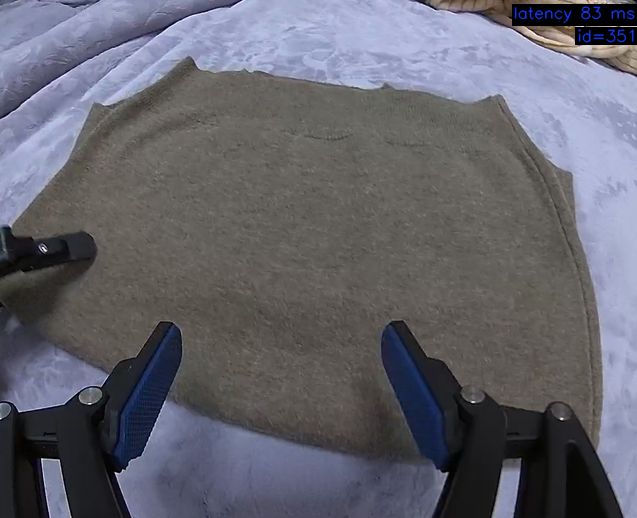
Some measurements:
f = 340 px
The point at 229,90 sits 11 inches from the camera.
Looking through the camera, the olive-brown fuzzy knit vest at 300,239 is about 8 inches away.
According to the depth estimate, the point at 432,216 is 8 inches from the camera.
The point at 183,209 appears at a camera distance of 8 inches.
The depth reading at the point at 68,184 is 9 inches.
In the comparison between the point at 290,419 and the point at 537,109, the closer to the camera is the point at 290,419.
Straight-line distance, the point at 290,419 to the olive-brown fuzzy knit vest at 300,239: 4 inches.
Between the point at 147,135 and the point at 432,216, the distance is 9 inches.
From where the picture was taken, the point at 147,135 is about 10 inches away.
